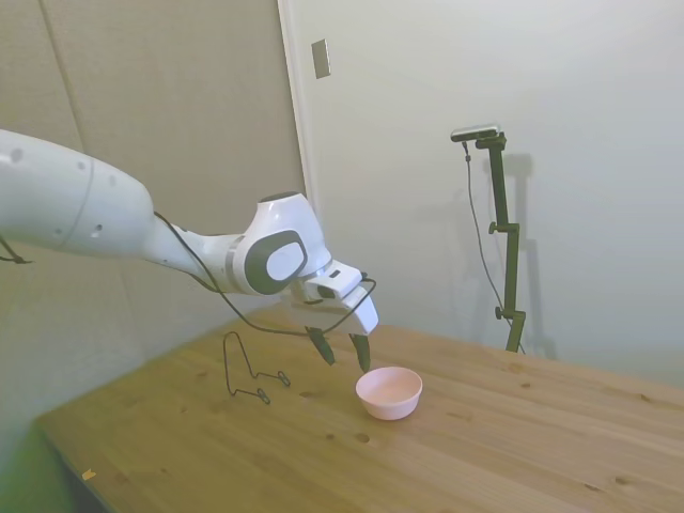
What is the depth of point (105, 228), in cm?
44.2
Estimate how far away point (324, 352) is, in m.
0.807
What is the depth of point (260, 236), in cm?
61.1
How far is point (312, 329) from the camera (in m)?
0.792
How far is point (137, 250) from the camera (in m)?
0.500
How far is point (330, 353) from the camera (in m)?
0.816
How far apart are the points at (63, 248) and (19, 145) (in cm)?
10.7
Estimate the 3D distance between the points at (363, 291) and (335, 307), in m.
0.059
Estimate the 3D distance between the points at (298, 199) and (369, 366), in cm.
32.9
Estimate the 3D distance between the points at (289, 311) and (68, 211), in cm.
44.3
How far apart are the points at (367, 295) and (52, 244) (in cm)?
43.1
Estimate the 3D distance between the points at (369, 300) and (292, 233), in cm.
17.0
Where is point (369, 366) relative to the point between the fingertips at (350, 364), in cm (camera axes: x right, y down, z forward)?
3.4, -0.7, -3.3
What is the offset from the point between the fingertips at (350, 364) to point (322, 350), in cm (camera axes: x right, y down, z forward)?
-5.3, -2.6, 1.1
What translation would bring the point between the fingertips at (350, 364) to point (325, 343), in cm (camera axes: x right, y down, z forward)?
-4.7, -3.9, 0.9
